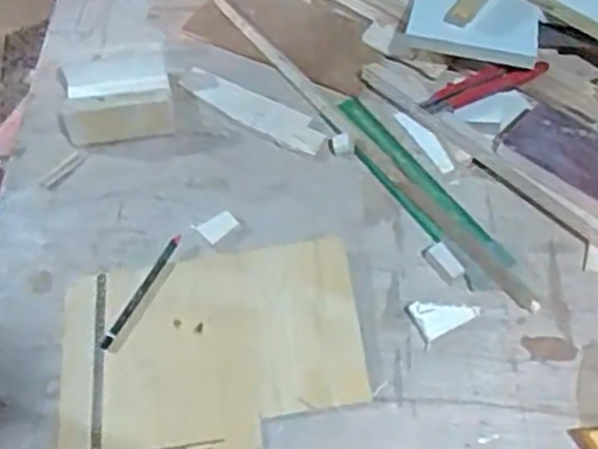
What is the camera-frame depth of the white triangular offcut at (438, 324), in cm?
66.3
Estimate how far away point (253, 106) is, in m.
0.782
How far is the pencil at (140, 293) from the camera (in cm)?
66.2
